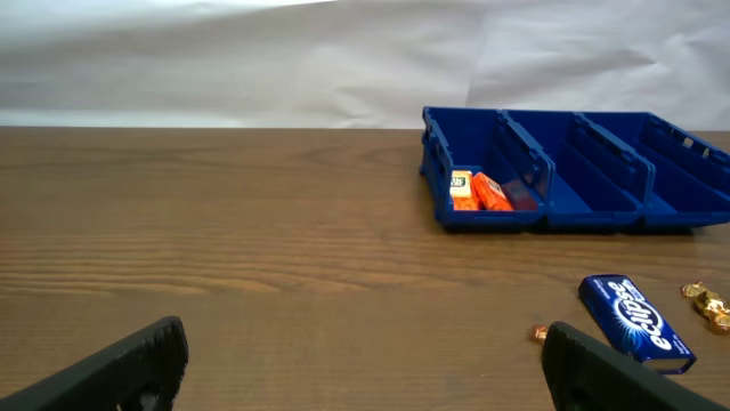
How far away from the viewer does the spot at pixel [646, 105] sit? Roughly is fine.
61 centimeters.
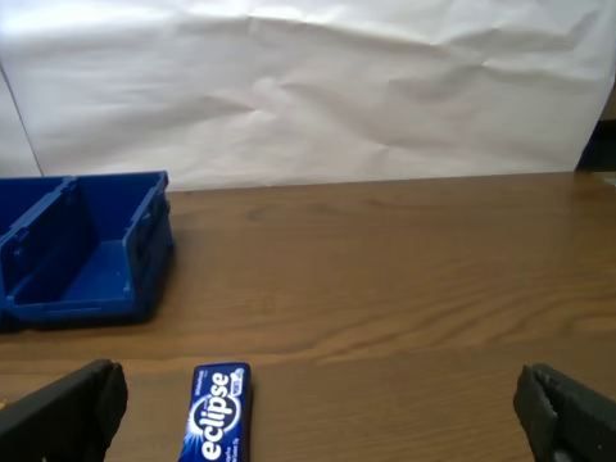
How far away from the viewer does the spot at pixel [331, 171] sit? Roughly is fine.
62 centimeters.
